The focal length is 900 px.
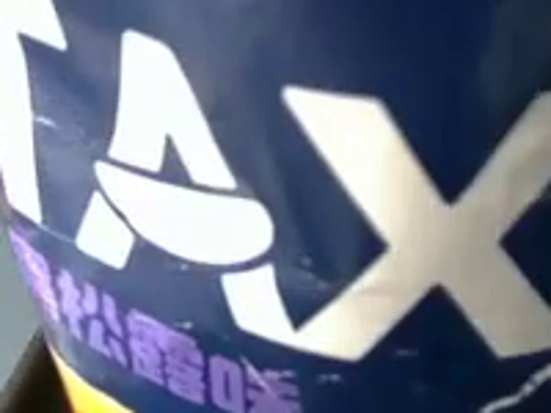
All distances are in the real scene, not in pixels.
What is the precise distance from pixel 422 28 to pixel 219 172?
0.01 meters

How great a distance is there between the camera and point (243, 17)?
41 mm

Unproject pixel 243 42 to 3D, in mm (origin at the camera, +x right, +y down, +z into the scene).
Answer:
(-1, -7, 42)

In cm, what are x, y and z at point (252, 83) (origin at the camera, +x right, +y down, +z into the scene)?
(-0.1, -0.6, 4.3)

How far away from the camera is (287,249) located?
48 mm

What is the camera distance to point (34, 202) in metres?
0.05

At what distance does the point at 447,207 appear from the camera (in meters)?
0.05

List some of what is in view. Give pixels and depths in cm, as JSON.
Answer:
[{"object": "can", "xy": [331, 183], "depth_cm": 4.5}]

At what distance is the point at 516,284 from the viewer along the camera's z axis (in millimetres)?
50

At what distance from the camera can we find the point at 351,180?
0.147ft

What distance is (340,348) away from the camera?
5.2 centimetres

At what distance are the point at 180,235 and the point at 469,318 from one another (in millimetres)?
17

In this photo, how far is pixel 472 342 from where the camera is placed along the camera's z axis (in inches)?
2.04

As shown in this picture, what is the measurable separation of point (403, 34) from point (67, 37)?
0.054 ft
